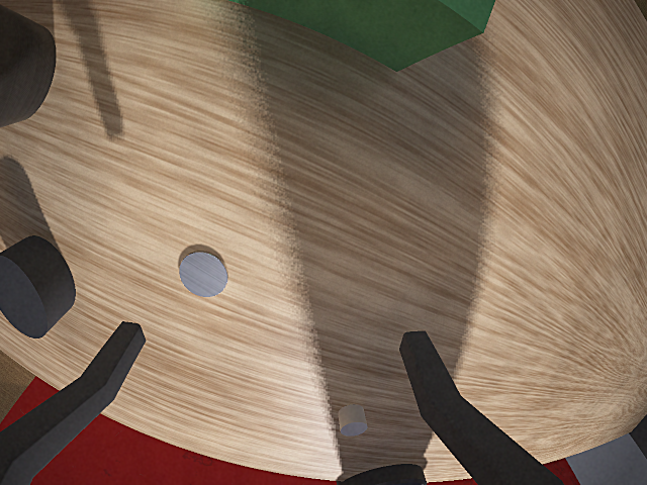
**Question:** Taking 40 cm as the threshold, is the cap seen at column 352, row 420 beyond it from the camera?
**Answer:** no

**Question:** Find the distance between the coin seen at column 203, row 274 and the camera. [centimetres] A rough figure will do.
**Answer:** It's 13 cm away.

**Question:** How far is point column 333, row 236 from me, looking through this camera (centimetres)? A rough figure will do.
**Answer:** 13 cm or so.

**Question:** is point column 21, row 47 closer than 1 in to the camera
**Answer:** no

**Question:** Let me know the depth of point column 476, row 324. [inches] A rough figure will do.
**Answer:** Approximately 6 in.

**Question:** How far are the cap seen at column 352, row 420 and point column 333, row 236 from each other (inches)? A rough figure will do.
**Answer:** I get 5 in.

